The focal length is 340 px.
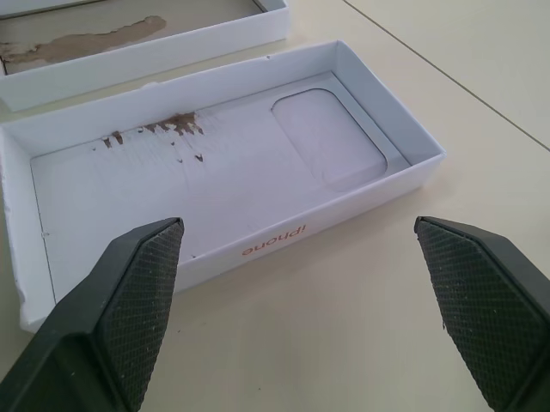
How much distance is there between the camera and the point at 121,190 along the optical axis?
177 mm

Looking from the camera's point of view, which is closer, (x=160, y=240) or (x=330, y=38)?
(x=160, y=240)

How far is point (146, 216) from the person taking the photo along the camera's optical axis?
17.1 cm

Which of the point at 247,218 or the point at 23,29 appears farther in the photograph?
the point at 23,29

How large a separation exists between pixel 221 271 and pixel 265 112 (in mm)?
108

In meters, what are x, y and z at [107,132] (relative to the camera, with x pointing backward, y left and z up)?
(-0.193, 0.093, 0.041)

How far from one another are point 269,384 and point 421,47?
0.27 metres

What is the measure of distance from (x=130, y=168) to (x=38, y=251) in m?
0.06

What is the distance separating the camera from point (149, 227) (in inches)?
3.38

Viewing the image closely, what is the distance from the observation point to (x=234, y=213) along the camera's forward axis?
174 mm

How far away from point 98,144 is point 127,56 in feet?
0.20

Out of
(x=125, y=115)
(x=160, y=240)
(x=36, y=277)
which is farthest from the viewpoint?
(x=125, y=115)

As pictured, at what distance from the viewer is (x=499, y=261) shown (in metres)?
0.07

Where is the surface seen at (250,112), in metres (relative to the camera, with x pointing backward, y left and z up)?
(-0.212, 0.013, 0.057)

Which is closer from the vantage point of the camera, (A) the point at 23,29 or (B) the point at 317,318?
(B) the point at 317,318

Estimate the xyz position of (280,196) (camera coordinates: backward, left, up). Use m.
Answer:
(-0.181, -0.005, 0.004)

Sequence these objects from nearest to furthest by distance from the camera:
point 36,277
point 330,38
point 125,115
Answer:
point 36,277
point 125,115
point 330,38

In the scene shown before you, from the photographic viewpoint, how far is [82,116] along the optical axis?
17.7cm

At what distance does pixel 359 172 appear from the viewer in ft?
0.63

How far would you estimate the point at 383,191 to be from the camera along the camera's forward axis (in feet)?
0.56

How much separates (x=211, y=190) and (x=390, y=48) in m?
0.19

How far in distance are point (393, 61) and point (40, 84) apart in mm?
239

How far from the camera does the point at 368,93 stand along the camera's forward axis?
211 mm
